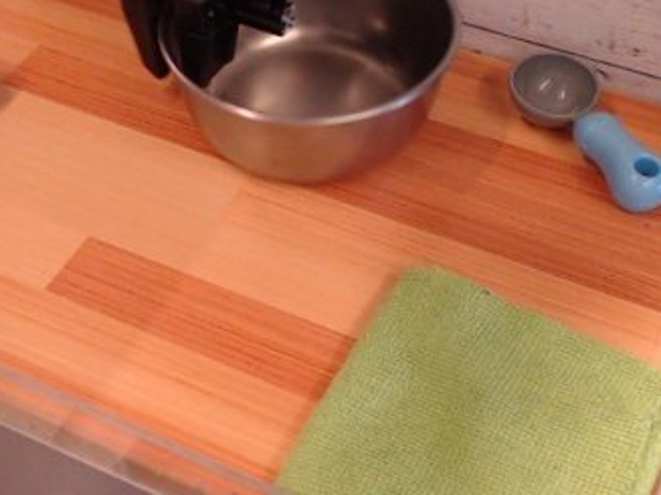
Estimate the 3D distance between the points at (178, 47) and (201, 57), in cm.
3.9
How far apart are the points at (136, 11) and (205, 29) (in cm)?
3.4
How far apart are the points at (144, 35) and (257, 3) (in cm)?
5.6
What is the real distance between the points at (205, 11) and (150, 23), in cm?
3.7
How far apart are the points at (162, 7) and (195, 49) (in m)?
0.031
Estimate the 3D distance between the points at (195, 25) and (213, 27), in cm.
0.7
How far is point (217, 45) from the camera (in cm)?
51.3
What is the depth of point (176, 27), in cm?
52.6
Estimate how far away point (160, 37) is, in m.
0.518
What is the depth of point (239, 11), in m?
0.482
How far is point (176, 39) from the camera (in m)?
0.530
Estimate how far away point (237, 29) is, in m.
0.510
